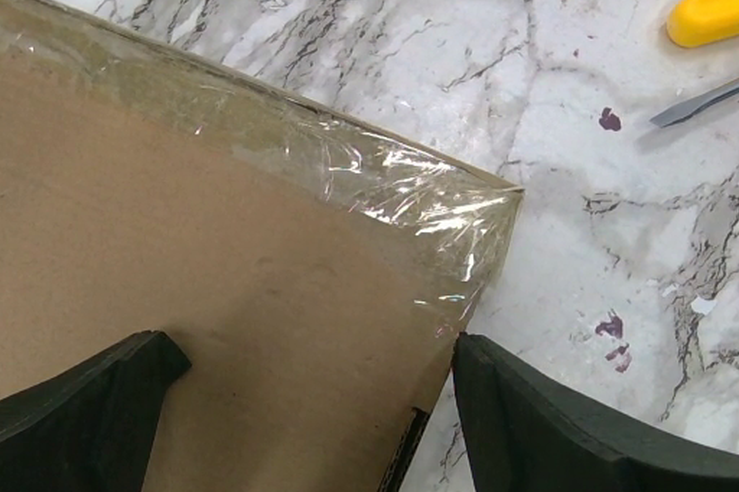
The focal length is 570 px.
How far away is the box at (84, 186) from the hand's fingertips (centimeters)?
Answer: 7.9
